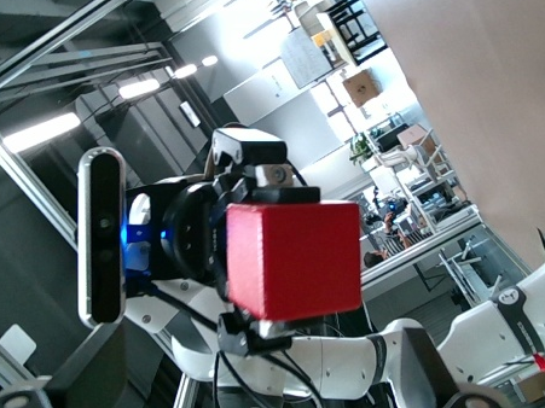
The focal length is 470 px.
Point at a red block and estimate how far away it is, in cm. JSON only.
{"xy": [294, 252], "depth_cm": 20.5}
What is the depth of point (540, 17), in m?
0.45
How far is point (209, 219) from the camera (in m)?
0.29
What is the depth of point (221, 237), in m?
0.28
